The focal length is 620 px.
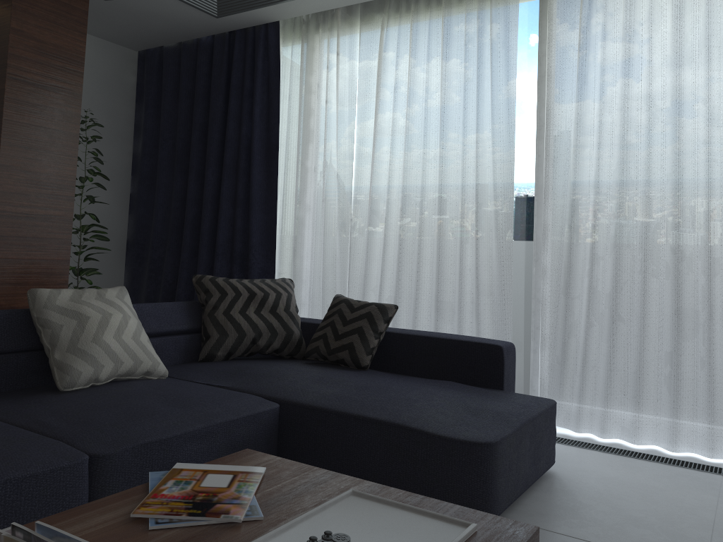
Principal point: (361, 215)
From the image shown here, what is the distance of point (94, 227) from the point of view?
16.4 feet

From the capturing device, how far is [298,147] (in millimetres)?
4385

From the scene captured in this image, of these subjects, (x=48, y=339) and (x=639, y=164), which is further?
(x=639, y=164)

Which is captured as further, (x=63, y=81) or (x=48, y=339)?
(x=63, y=81)

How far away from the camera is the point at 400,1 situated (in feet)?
13.4

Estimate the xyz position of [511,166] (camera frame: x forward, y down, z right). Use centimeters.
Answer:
(358, -28, 86)

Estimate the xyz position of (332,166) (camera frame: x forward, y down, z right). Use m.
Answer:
(4.28, -0.34, -0.20)

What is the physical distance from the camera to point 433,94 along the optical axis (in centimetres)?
392

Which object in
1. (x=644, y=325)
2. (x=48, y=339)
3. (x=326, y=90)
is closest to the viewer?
(x=48, y=339)

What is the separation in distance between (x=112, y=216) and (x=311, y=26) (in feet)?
7.46

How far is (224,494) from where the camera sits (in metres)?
1.34

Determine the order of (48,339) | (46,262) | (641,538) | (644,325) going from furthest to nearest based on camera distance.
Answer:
(46,262)
(644,325)
(48,339)
(641,538)

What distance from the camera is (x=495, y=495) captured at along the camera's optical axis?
205 centimetres

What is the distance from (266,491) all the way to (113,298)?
1.57 meters

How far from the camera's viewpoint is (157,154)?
519 cm

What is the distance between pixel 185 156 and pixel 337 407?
3161mm

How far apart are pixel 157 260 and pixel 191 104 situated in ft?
4.20

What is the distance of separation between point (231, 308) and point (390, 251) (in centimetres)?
117

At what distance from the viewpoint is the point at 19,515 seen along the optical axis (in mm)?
1557

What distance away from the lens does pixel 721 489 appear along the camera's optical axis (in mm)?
2525

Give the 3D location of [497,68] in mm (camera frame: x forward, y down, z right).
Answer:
(3690, -868, 804)

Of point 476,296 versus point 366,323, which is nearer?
point 366,323

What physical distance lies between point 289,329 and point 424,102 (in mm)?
1648
